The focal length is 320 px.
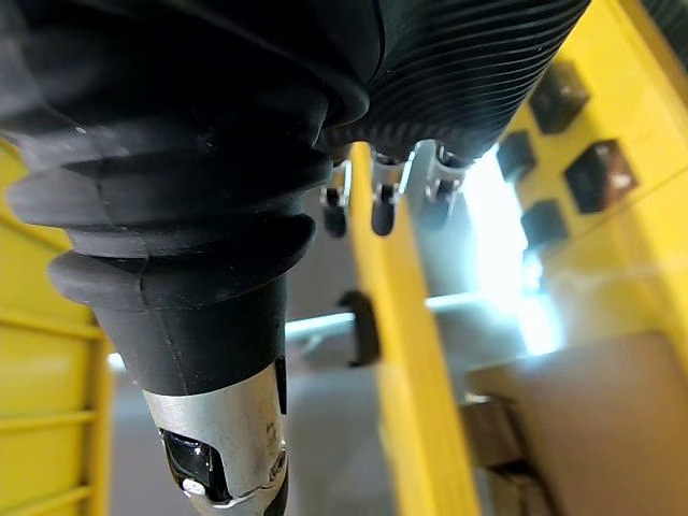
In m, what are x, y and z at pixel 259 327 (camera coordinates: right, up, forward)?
(-0.017, -0.013, 0.075)

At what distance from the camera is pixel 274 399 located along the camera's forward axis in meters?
0.087

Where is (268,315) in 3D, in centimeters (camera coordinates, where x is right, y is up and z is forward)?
(-1.6, -1.0, 7.5)

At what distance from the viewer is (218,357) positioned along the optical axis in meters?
0.073

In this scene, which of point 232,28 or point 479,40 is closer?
point 232,28

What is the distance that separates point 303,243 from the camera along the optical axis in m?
0.073

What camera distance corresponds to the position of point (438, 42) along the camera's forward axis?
76 mm

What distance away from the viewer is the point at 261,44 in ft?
0.169

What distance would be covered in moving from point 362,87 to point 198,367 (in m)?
0.073

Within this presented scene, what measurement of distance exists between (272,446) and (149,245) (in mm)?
62

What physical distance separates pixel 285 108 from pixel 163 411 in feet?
0.245

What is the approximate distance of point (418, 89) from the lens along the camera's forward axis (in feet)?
0.302

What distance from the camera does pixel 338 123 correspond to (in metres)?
0.080

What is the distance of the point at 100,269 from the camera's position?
0.194ft

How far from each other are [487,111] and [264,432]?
0.112m

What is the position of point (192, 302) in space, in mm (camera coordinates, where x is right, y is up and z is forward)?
(-26, -6, 61)

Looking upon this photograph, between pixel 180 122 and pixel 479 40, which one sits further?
pixel 479 40

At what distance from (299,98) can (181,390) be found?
6.9cm

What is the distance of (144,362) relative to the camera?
0.234 feet

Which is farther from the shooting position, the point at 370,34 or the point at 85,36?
the point at 370,34
